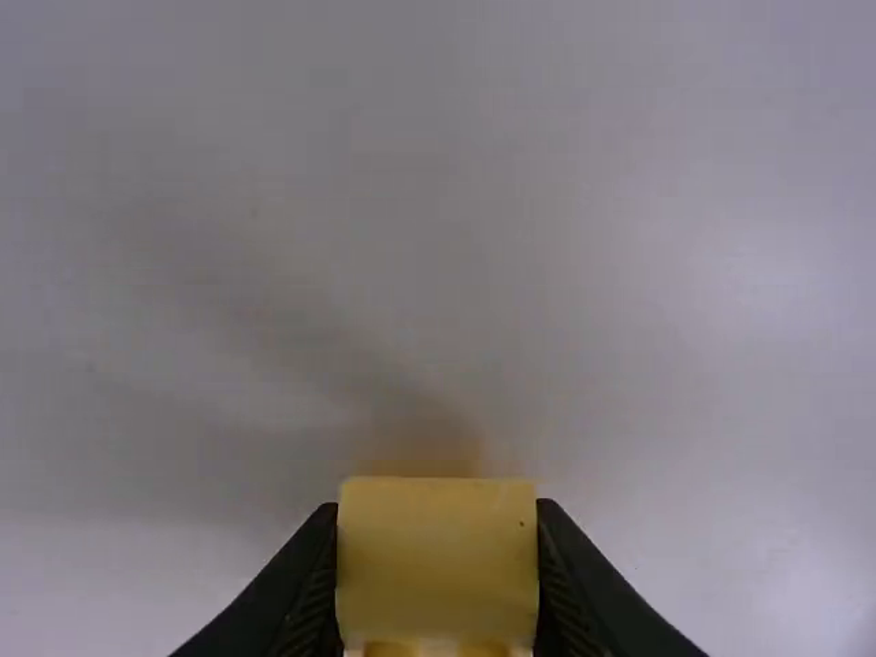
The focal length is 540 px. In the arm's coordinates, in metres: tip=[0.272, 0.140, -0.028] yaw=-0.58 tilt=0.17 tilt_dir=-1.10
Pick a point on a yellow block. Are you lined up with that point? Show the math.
Yellow block: at (412, 585)
Spot straight below the gripper: (431, 464)
Gap right in the picture: about -0.007 m
Gap up in the picture: about 0.020 m (measured parallel to the ground, though from here the point appears below the landing spot)
Picture right, in the arm's axes = (cos(yaw), sin(yaw)) = (cos(-0.58), sin(-0.58)) = (0.836, -0.548)
Picture up, in the arm's axes = (-sin(yaw), cos(yaw)) = (0.548, 0.836)
Move = gap right * picture right + gap up * picture up = -0.007 * (0.836, -0.548) + 0.020 * (0.548, 0.836) = (0.005, 0.021) m
Target = tip + move = (0.272, 0.140) + (0.005, 0.021) = (0.277, 0.161) m
Length of the move = sqrt(0.005^2 + 0.021^2) = 0.022 m
Lined up (within 0.02 m)? 0.022 >= 0.02, so no
